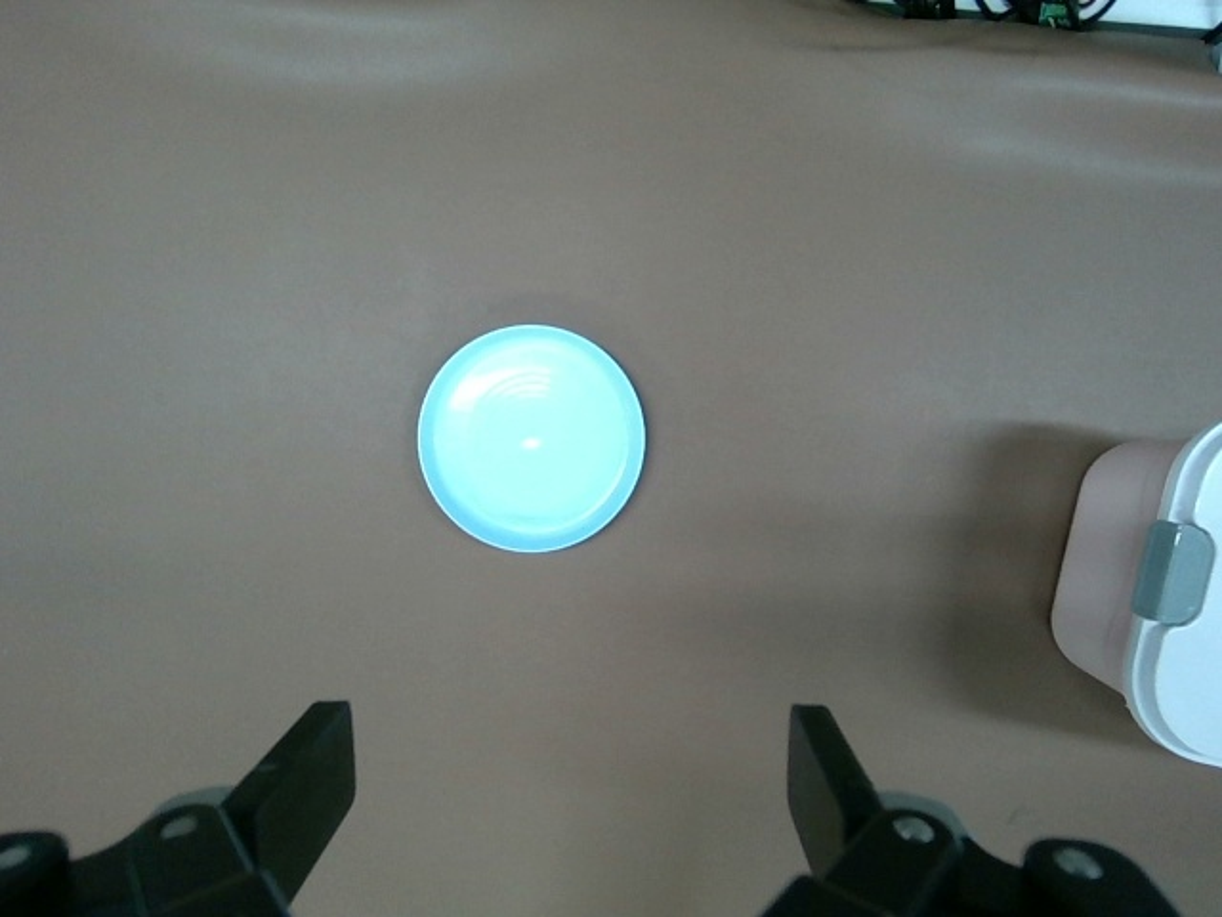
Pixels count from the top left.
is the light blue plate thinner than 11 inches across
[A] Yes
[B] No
A
